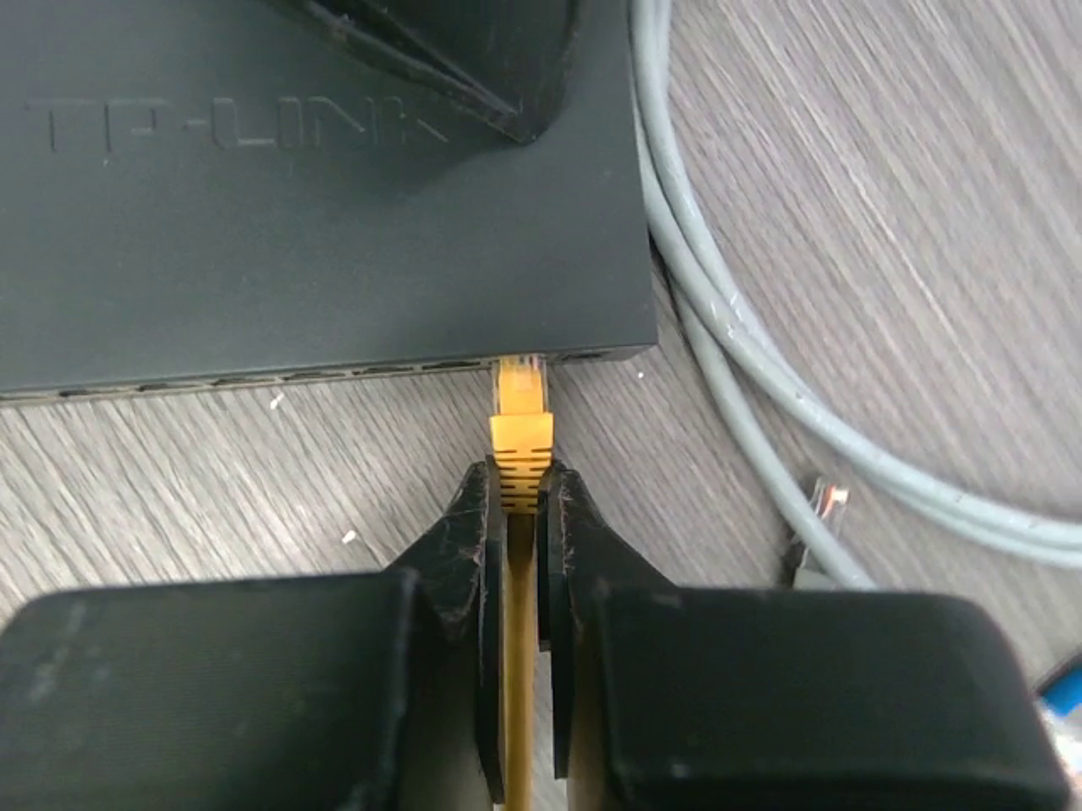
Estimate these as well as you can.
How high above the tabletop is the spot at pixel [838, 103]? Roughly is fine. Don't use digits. zero centimetres
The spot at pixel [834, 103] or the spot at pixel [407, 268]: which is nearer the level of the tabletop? the spot at pixel [834, 103]
